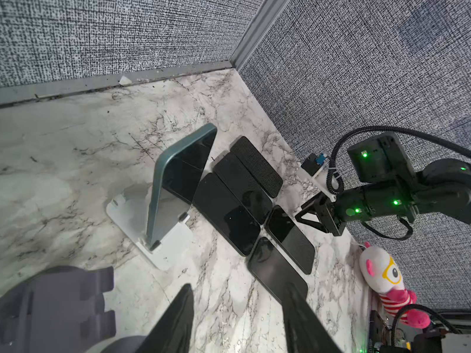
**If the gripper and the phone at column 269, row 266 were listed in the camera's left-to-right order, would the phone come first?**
No.

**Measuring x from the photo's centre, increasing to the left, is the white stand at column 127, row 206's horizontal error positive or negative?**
Positive.

